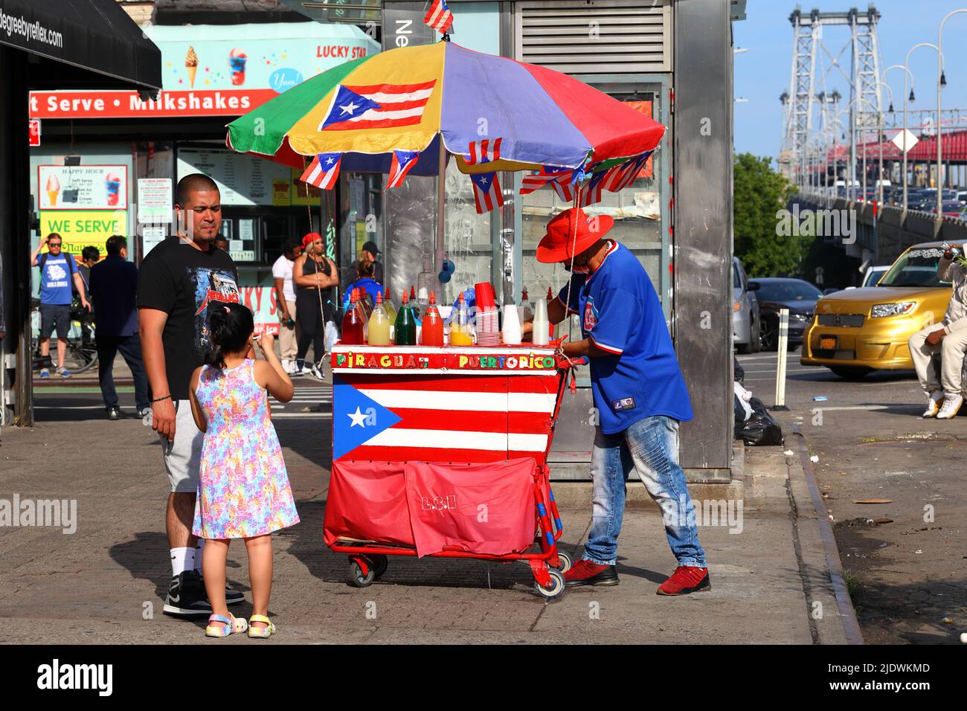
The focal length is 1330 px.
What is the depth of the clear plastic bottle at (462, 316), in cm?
716.0
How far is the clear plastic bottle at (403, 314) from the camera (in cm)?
712.1
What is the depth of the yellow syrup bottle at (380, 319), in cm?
712.1
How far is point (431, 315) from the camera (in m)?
7.125
